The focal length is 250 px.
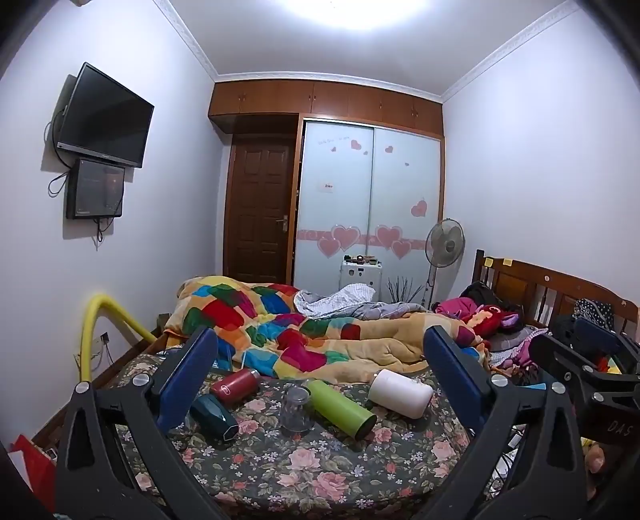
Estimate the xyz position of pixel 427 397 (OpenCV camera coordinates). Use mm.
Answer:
(223, 291, 420)

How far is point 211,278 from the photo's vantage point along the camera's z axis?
1204 mm

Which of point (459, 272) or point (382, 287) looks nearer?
point (459, 272)

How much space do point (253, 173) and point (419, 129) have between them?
2044 mm

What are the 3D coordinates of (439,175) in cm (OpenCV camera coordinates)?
(128.0, -88.5, 233.3)

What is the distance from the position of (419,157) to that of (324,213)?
1.194 m

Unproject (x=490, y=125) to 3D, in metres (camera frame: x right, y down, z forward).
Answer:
(1.376, -1.076, 1.419)

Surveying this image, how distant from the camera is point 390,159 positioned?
2306mm

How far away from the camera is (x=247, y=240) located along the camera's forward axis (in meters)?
2.998

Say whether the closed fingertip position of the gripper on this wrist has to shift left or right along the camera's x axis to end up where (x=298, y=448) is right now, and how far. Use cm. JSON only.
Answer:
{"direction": "left", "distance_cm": 4.3}

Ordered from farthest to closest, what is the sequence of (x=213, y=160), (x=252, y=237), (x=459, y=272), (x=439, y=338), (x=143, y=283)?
(x=252, y=237)
(x=213, y=160)
(x=459, y=272)
(x=143, y=283)
(x=439, y=338)

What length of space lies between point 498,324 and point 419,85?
243.6cm

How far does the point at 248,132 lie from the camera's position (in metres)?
2.743

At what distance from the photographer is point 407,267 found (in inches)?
96.38

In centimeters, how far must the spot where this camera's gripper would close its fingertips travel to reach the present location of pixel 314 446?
40.7

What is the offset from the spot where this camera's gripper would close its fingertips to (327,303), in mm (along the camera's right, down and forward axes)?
(36, 209, 1174)

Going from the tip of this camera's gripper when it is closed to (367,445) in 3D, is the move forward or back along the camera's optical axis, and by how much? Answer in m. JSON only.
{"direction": "forward", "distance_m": 0.244}

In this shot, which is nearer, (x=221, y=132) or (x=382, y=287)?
(x=382, y=287)

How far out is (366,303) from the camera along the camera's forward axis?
1135 mm

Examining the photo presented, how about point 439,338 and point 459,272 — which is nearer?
point 439,338

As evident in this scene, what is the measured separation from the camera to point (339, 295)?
4.360ft

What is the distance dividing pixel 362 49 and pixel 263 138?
5.614ft

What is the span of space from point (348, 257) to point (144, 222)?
5.775ft

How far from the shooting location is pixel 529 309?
1.042 meters

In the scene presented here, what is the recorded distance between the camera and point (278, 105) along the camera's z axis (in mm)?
2155

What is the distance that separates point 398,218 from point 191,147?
2187 millimetres

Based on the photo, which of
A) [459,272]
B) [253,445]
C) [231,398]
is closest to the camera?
[253,445]
